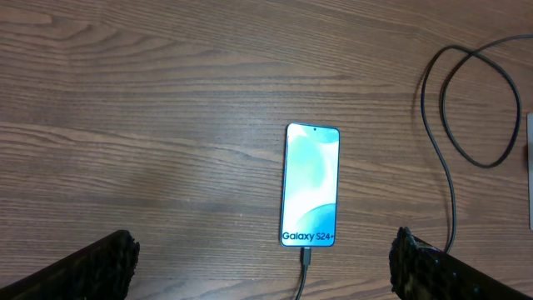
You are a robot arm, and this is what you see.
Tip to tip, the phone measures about 15.7 centimetres.
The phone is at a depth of 34.7 centimetres.
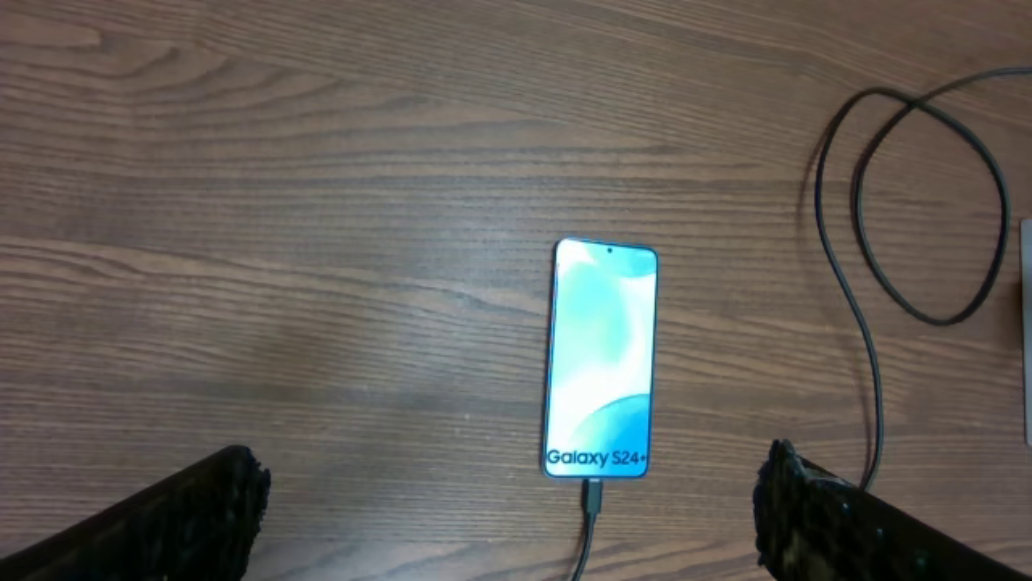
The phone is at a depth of 34.7 centimetres.
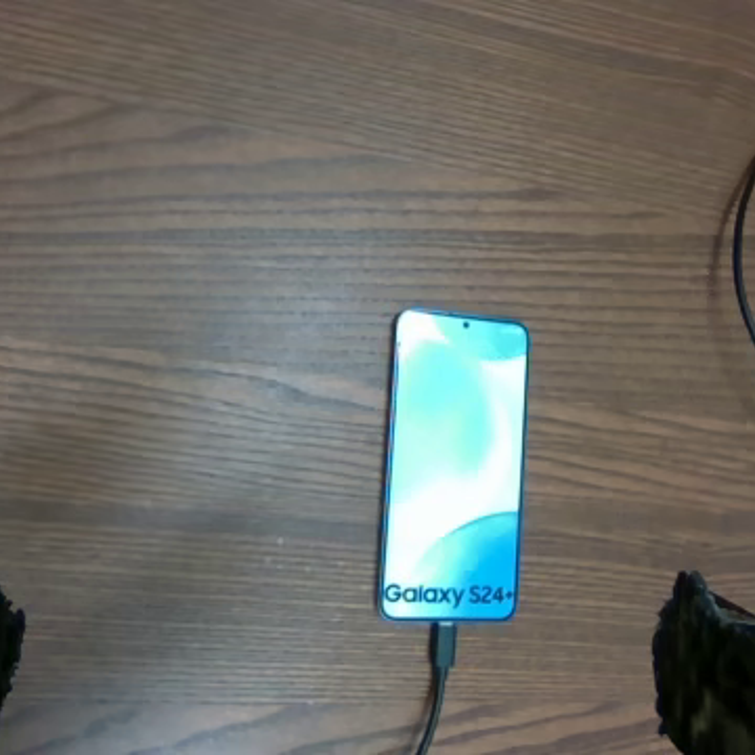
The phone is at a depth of 35.7 centimetres.
